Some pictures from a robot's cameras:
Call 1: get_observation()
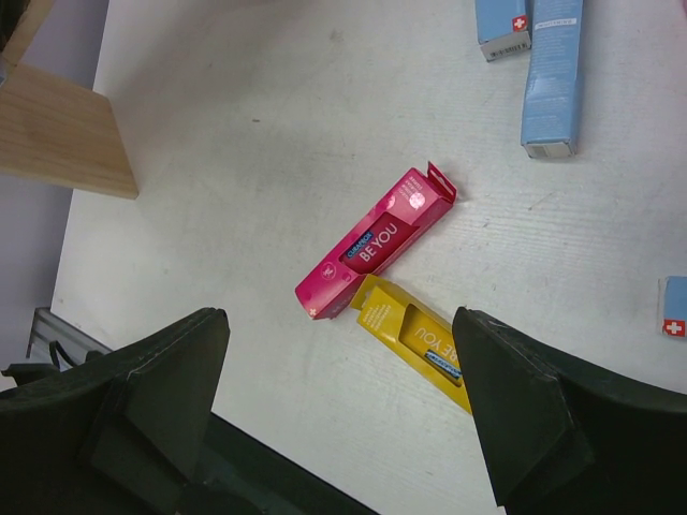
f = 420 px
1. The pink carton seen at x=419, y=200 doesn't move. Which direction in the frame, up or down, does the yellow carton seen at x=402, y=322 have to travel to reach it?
Up
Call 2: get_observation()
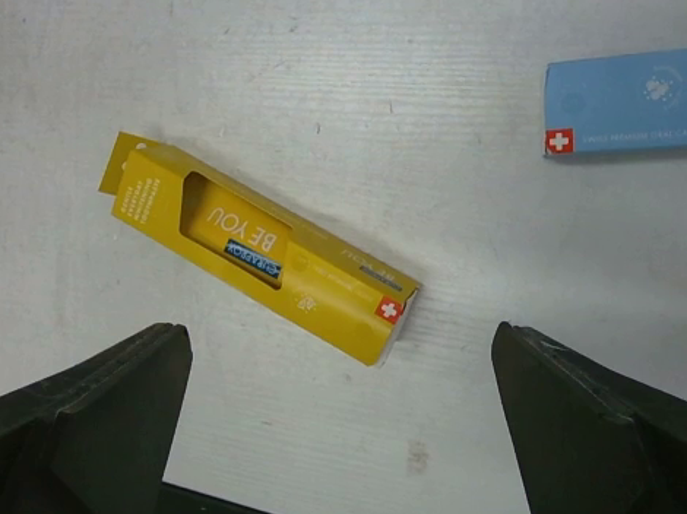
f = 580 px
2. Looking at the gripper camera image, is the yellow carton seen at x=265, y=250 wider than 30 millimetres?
Yes
